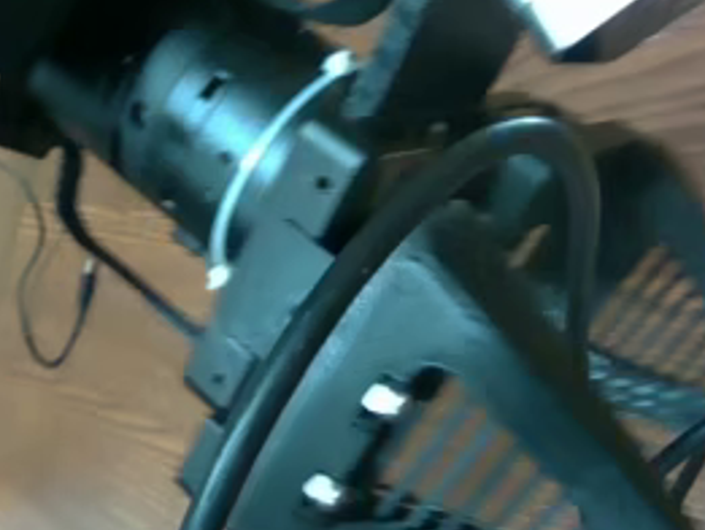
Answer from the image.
Q: I want to know how far the surface at (501, 528) is from the camera. Measure in centimeters.
A: 14.2cm
Q: Of the two, the surface at (663, 196) and the surface at (301, 482), which one is farther back?
A: The surface at (663, 196)
Q: Okay, the surface at (274, 287) versus the surface at (195, 33): which one's closer to the camera?
A: The surface at (274, 287)
